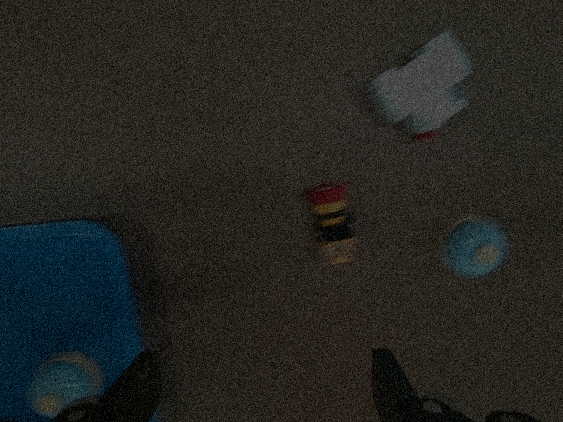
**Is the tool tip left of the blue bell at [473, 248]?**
Yes.

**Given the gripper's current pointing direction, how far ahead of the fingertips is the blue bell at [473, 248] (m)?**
0.191 m.

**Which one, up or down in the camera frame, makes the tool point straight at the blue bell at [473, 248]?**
Up.

